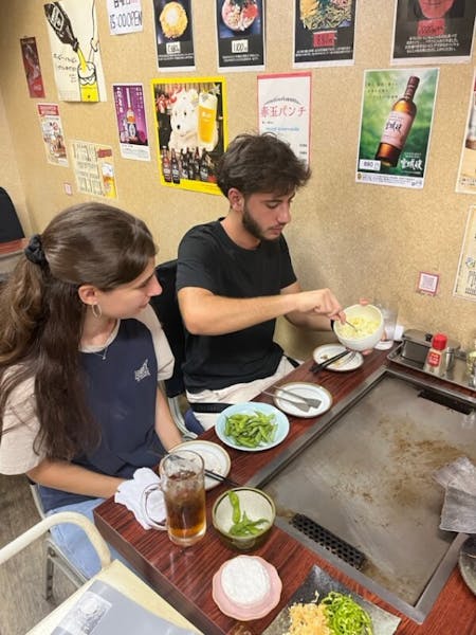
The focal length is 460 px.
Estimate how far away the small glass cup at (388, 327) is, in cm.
146.1
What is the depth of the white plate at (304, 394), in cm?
115.9
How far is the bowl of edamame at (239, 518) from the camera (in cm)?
80.3
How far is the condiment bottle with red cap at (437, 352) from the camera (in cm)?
127.6
